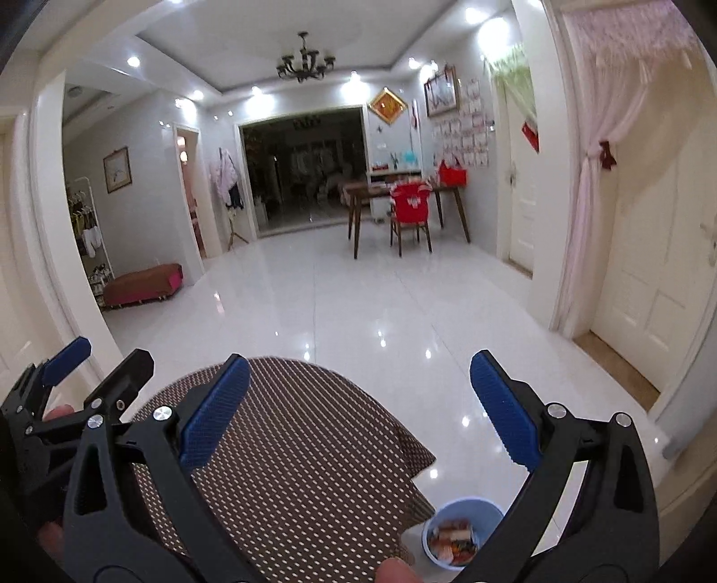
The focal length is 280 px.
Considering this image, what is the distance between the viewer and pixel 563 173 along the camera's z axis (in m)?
1.147

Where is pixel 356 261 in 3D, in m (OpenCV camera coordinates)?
(-0.033, -0.179, 3.091)

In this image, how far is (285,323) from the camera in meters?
2.054

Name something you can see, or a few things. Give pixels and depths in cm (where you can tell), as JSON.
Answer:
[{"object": "bin", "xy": [464, 531]}, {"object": "floor", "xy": [358, 305], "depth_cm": 218.8}, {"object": "dining table", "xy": [361, 190], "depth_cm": 315.6}, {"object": "round table", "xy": [291, 470], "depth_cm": 31.9}]

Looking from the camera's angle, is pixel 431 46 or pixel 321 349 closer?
pixel 321 349

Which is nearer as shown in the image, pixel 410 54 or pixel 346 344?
pixel 346 344

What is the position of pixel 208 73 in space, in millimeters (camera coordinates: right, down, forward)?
(-1983, -2672, 2485)

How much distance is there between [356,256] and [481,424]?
7.927 feet

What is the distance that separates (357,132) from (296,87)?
1.521 meters

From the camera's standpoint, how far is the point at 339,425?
1.305 ft

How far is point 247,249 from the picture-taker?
13.771ft

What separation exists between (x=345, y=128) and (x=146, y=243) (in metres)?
4.092

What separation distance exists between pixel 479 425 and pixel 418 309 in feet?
3.554

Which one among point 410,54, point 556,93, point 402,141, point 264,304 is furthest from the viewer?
point 402,141

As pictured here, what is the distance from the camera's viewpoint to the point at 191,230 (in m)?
3.152

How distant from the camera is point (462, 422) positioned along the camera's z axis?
1.071 metres

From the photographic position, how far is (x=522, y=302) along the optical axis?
1902mm

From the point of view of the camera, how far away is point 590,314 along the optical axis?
4.333 ft
